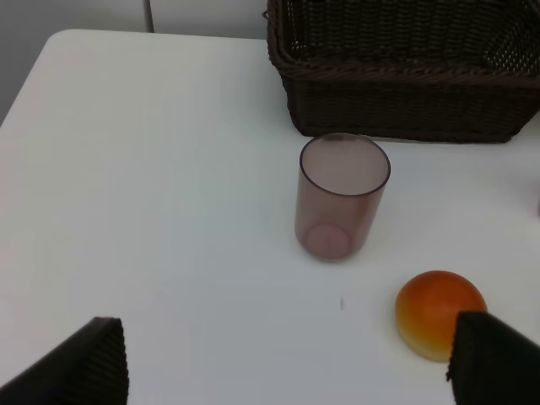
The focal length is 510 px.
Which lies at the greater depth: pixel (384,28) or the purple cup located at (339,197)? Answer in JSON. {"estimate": "pixel (384,28)"}
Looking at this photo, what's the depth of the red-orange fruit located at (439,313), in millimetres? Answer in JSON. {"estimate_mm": 382}
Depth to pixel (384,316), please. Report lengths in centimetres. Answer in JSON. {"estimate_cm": 42.6}
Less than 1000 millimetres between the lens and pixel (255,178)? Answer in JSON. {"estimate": true}
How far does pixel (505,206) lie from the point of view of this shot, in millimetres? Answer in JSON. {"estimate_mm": 511}
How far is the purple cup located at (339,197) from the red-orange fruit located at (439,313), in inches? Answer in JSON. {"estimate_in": 4.5}
